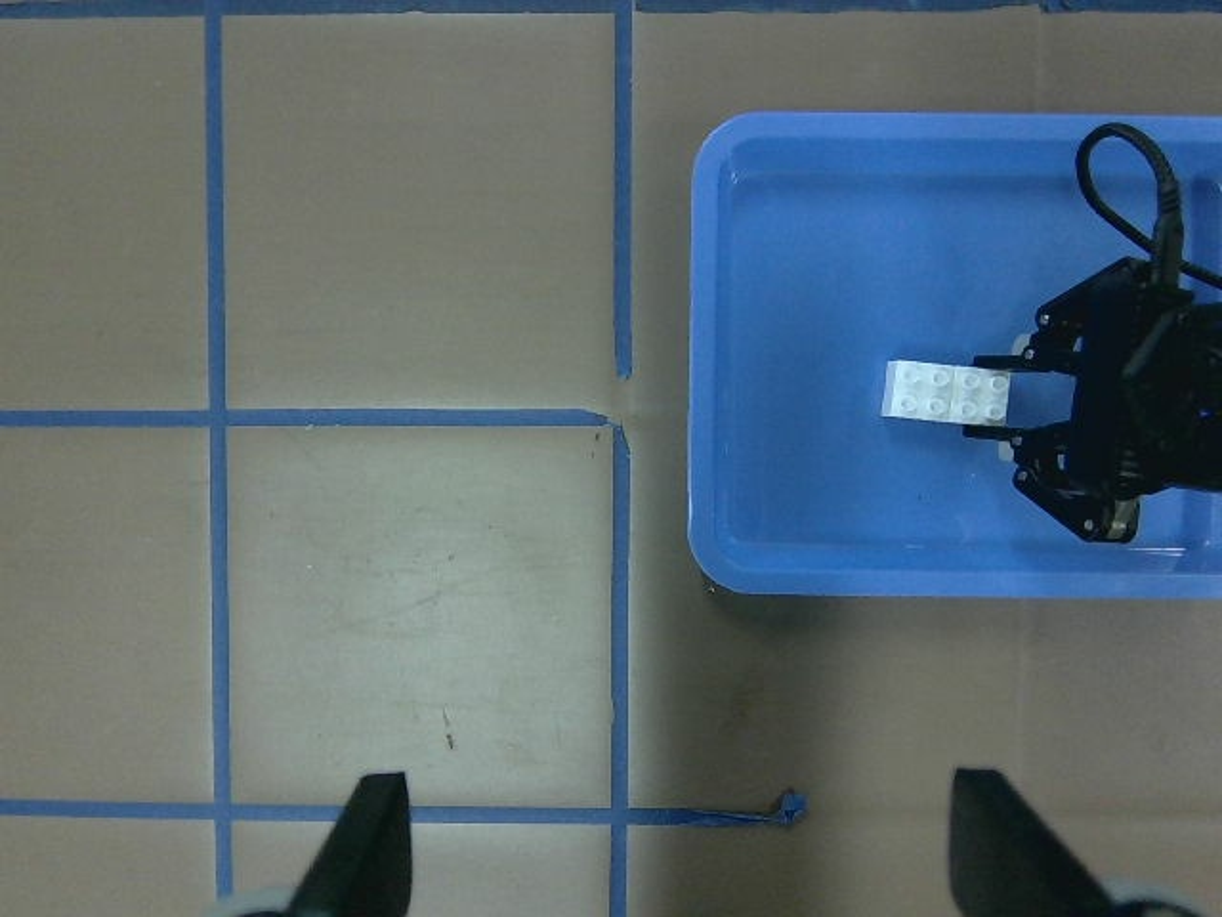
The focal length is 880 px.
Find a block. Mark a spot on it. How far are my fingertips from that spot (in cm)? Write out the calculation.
Where the fingertips would meet: at (684, 779), depth ≈ 16.0 cm
Block: at (940, 392), depth ≈ 50.1 cm
Ahead = object depth - fingertip depth = 50.1 - 16.0 = 34.1 cm
Right of the fingertips ≈ 17.0 cm
Down from the fingertips ≈ -9.5 cm
Straight-line distance = √(ahead² + right² + down²) = √(34.1² + 17.0² + (-9.5)²) = 39.3 cm
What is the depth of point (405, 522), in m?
0.53
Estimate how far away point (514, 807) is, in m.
0.54
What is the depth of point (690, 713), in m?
0.53
